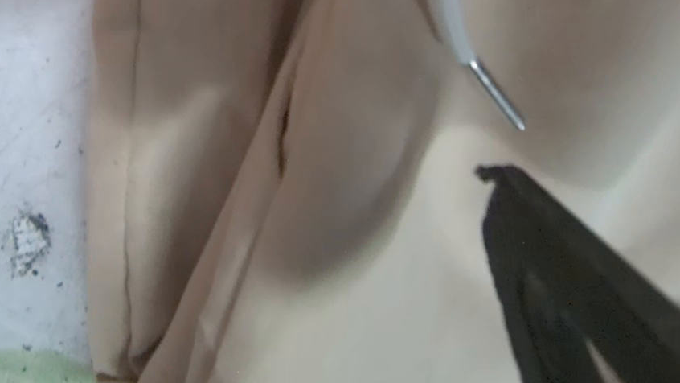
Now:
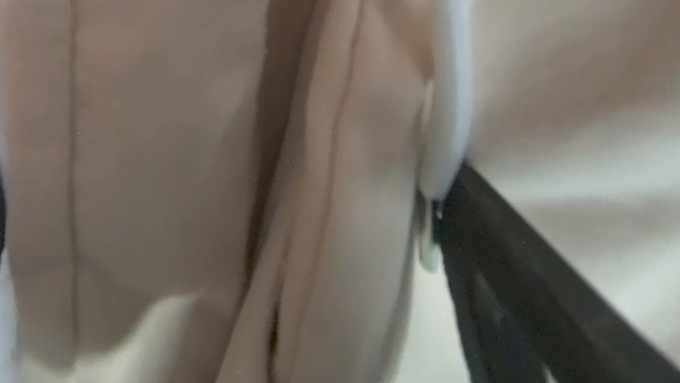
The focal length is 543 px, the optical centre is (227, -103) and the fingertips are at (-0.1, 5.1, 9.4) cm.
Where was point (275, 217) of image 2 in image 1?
[297, 36]
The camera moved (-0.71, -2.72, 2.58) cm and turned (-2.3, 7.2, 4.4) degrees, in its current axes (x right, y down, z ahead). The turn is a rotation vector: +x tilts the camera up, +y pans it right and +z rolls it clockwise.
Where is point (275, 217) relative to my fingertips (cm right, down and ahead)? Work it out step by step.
In image 1: (297, 36)
Lens distortion: small
With the camera's turn undone = (297, 36) rotated by (2.3, -7.2, -4.4) degrees = (238, 9)
Parallax in y = 9 − 217 = -208 px
Pixels from centre = 9 − (-103) = 112 px
Depth = (focal length × move down − pixels from centre × move ahead) / parallax = (543 × (-2.72) − 112 × 2.58) / (-208) = (-1476.96 − 288.96) / (-208) = -1765.92 / (-208) = 8.5 cm
Right of the camera ≈ 0.8 cm
Down from the camera ≈ 4.7 cm
Offset = (right, down, depth) − fingertips = (0.8, 4.7, 8.5) − (-0.1, 5.1, 9.4) = (0.9, -0.4, -0.9) cm
Would closing now pinch that exact spot? yes
